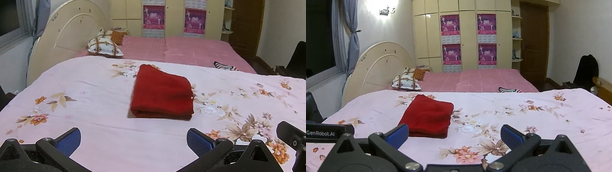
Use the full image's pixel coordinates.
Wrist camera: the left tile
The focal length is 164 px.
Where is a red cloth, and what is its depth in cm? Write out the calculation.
Pixel: (161, 92)
Edges: (132, 90), (193, 93)
Apparent span = √((193 - 132)² + (93 - 90)²) = 61 px
True span ≈ 22.0 cm
Distance from the camera = focal length × true span / apparent span = 164 × 22.0 / 61 = 59.1 cm
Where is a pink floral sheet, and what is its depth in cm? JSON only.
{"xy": [95, 100], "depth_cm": 60.8}
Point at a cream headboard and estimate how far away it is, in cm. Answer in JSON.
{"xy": [65, 36], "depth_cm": 146.3}
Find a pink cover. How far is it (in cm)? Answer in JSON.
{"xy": [177, 47], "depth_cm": 181.8}
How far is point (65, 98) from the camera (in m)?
0.61
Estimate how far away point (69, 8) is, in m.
1.45
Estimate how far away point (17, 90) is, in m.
1.03
